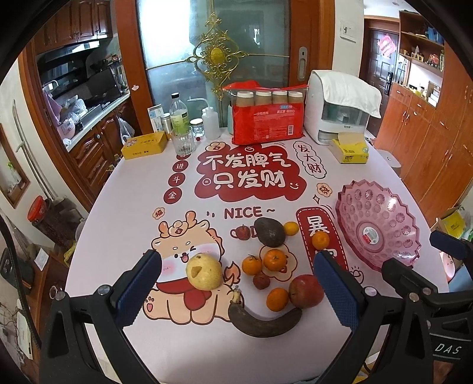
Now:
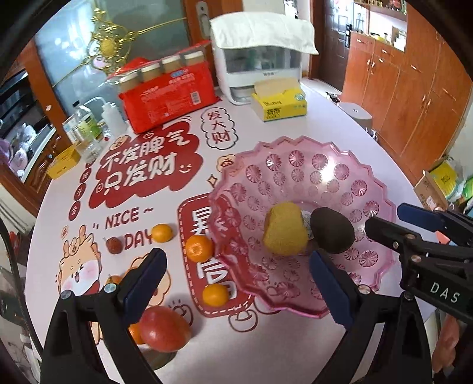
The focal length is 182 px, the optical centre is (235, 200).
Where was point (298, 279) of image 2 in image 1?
[374, 262]
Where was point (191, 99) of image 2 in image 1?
[287, 130]
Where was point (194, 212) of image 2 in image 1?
[308, 217]
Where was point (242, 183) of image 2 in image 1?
[345, 204]
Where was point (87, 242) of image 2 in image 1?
[199, 226]
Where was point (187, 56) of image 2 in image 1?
[291, 94]
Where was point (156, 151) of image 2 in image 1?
[263, 165]
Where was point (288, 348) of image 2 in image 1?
hidden
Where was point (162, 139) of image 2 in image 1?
[265, 156]
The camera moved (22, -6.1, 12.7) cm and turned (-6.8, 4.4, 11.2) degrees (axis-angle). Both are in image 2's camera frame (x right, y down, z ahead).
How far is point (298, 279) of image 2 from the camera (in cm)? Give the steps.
In image 1: (374, 262)
Lens distortion: too large to triangulate
Depth ≈ 20.4 cm
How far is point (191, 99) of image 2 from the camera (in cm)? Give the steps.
In image 1: (287, 130)
Lens distortion: too large to triangulate
Depth ≈ 48.0 cm
